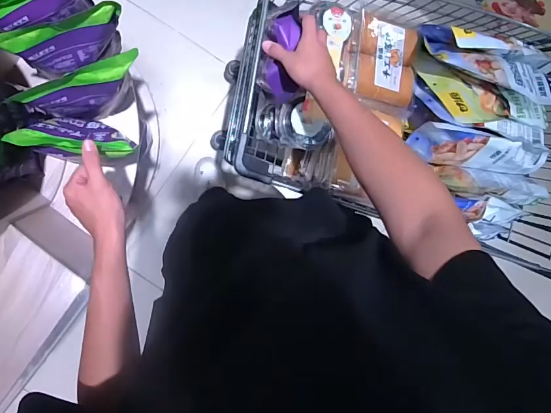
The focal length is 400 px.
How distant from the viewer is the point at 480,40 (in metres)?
0.618

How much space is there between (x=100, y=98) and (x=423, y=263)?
50.3cm

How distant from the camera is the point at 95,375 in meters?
0.396

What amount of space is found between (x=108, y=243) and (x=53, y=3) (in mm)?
383

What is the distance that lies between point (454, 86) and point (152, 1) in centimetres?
103.6

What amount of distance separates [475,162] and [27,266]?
2.706ft

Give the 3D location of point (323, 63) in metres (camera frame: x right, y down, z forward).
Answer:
(0.073, -0.195, 0.539)

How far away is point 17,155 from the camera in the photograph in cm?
57.9

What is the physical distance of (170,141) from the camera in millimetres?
1312

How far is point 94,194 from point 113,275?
0.324 feet

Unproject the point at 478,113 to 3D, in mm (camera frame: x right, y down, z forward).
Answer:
(377, -149, 648)

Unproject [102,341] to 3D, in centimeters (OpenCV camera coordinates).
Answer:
(-18.7, 16.0, 41.1)

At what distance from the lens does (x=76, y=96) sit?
524mm

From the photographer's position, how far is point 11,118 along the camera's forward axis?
520 mm

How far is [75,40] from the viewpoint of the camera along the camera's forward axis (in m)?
0.504

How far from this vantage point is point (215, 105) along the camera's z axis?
1.304 metres

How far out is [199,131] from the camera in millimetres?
1312
